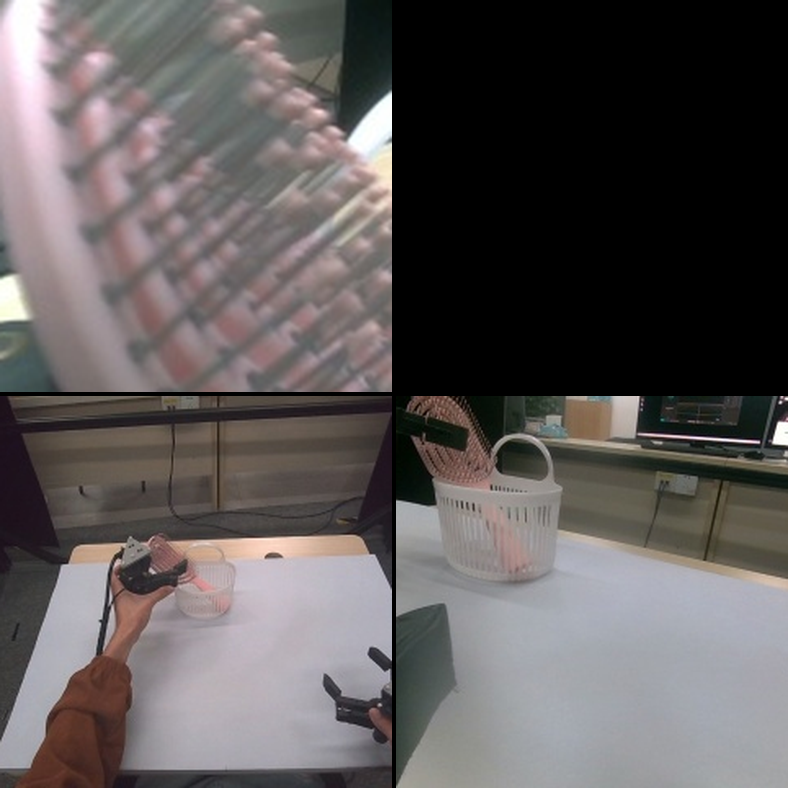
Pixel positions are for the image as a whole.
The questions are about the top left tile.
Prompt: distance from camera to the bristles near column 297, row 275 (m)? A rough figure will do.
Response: That's 0.07 metres.

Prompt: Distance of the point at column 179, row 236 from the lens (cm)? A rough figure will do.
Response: It's roughly 6 centimetres from the lens.

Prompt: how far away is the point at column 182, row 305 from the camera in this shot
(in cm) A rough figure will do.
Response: The depth is 6 centimetres.

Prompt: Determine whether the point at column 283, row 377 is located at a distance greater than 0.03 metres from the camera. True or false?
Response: true

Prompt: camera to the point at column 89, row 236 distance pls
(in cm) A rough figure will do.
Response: 6 centimetres or so.

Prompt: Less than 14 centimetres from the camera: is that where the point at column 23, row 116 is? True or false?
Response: true

